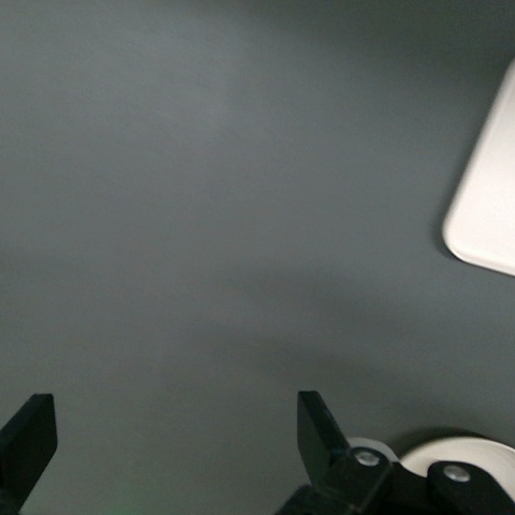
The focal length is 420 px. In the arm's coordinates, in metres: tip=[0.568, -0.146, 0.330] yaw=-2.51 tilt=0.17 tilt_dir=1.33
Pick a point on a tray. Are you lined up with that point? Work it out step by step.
Tray: pixel (501, 205)
Spot straight below the gripper: (232, 258)
Gap right in the picture ≈ 0.287 m
Gap up in the picture ≈ 0.058 m
Picture right, in the arm's axes = (cos(yaw), sin(yaw)) = (cos(-2.51), sin(-2.51)) = (-0.807, -0.590)
Picture up, in the arm's axes = (-sin(yaw), cos(yaw)) = (0.590, -0.807)
Move = gap right × picture right + gap up × picture up = 0.287 × (-0.807, -0.590) + 0.058 × (0.590, -0.807) = (-0.197, -0.216) m
New position = tip + move = (0.568, -0.146) + (-0.197, -0.216) = (0.371, -0.362) m
Distance to move = √((-0.197)² + (-0.216)²) = 0.292 m
Lined up (within 0.02 m)? 0.292 ≥ 0.02, so no
